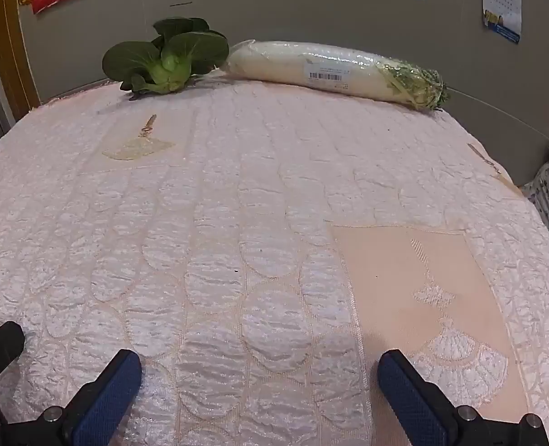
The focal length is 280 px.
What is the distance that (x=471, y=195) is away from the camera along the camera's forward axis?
20.5cm

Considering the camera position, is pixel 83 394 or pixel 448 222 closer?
pixel 83 394

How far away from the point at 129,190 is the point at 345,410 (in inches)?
7.64

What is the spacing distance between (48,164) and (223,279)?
0.26 metres

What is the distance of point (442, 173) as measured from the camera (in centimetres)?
22.3

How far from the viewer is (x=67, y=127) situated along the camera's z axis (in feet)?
0.99

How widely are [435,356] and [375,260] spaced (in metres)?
0.06

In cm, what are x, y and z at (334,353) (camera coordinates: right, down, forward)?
(2.7, 5.4, 10.7)

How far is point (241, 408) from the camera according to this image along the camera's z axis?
8.8 cm

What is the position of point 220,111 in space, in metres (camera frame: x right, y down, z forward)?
(-0.058, -0.127, 0.292)

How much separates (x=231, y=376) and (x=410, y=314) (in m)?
0.09

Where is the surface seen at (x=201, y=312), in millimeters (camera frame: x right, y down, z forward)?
(-33, 40, 119)

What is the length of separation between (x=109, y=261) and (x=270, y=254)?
0.09 m

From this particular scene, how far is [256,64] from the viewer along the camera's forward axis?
13.66 inches

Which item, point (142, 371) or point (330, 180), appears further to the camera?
point (330, 180)

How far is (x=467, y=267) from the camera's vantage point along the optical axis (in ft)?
0.48

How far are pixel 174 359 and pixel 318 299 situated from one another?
0.07m

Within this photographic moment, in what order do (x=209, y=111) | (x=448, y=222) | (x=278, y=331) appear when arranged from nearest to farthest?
1. (x=278, y=331)
2. (x=448, y=222)
3. (x=209, y=111)

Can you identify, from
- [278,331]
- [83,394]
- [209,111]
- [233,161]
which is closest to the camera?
[83,394]

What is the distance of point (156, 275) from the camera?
132 millimetres

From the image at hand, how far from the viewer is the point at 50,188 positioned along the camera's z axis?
19.3cm

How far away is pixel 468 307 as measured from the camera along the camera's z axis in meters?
0.12

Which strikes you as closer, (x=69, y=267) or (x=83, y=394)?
(x=83, y=394)
